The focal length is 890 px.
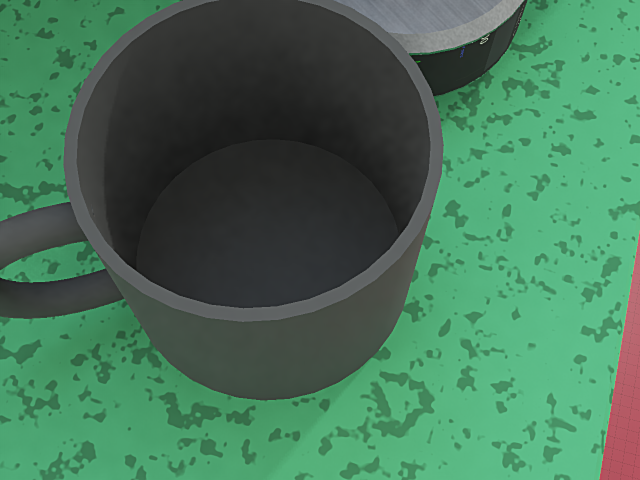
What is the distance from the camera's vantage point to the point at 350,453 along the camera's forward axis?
0.252 meters

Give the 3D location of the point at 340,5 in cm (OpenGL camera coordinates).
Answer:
(0.5, 5.8, -21.8)

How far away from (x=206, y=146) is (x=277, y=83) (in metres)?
0.037

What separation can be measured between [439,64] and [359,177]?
0.140ft

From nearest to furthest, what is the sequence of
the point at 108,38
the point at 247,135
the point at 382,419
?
the point at 382,419 < the point at 247,135 < the point at 108,38

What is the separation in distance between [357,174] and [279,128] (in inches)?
1.13

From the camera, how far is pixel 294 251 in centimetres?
27.1

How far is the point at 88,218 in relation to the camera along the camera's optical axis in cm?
19.6

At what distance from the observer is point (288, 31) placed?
0.231 metres

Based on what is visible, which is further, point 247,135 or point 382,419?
point 247,135

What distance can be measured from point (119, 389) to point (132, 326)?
0.019 metres

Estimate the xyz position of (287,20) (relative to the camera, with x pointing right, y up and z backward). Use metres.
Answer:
(-0.008, 0.056, -0.227)

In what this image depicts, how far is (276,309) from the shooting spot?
0.188 meters

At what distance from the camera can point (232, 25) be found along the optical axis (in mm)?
229

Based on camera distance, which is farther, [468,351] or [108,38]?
[108,38]

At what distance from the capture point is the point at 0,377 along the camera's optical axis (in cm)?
26.0

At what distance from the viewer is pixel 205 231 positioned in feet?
0.897

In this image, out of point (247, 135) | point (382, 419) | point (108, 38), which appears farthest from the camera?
point (108, 38)

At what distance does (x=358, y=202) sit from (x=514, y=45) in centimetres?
8.3

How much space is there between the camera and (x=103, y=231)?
21.9cm

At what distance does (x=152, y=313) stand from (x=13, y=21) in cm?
15.6

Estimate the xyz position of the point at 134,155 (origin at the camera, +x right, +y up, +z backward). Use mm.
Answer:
(-52, 24, -247)
